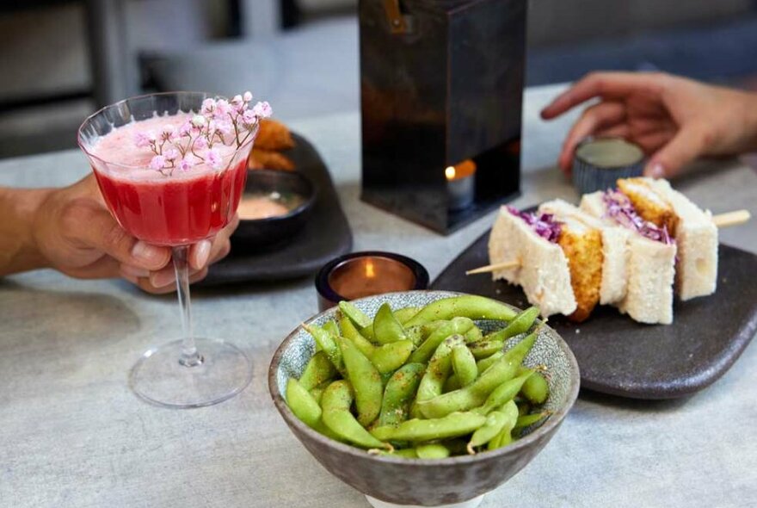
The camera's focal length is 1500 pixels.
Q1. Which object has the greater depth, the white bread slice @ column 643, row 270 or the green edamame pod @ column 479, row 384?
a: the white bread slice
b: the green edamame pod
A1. a: the white bread slice

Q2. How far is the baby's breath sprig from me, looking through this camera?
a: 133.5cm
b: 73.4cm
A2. b: 73.4cm

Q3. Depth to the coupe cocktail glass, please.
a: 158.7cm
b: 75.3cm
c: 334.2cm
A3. b: 75.3cm

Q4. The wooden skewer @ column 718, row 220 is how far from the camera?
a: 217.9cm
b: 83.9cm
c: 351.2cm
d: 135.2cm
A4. b: 83.9cm

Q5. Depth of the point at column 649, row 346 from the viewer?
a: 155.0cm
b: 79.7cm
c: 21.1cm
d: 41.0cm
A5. b: 79.7cm

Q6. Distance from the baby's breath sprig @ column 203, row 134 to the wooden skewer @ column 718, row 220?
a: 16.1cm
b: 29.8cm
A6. b: 29.8cm

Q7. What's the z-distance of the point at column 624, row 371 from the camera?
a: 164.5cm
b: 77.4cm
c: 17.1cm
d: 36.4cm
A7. b: 77.4cm

